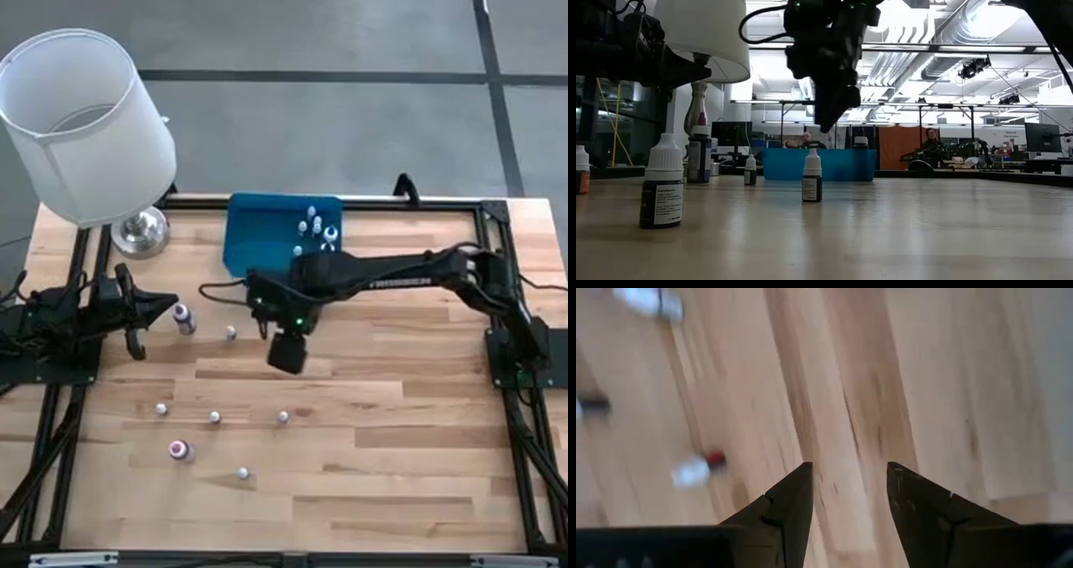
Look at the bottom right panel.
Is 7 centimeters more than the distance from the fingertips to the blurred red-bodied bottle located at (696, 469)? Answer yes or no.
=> No.
